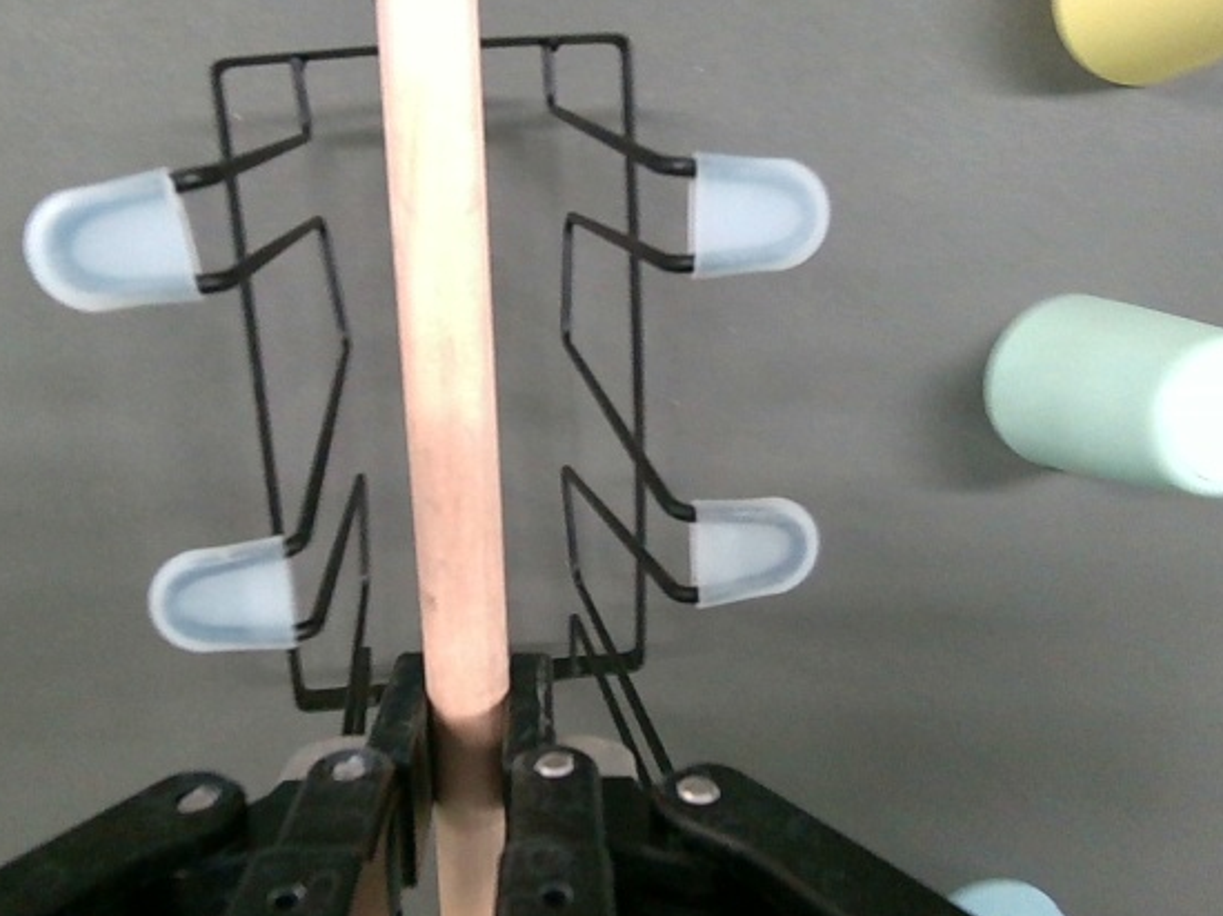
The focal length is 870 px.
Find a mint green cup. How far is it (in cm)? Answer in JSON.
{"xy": [1112, 390], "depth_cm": 29.4}
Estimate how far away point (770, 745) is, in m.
0.40
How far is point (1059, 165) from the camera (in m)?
0.35
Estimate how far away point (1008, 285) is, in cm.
36.3
